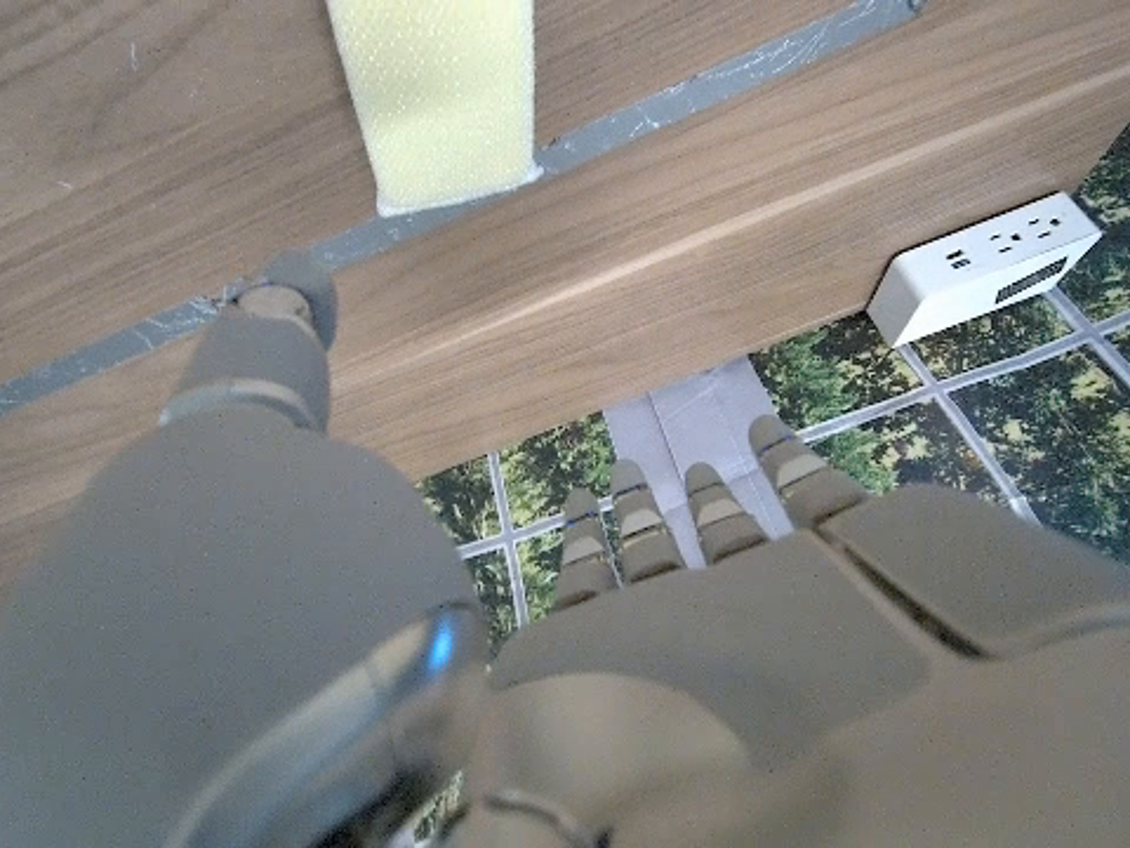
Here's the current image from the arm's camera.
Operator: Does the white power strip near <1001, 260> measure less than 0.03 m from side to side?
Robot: no
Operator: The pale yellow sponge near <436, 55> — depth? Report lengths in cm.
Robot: ~20.2 cm
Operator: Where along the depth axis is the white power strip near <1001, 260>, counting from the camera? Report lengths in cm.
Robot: ~40.7 cm
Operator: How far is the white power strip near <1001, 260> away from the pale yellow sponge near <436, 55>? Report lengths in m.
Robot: ~0.440 m
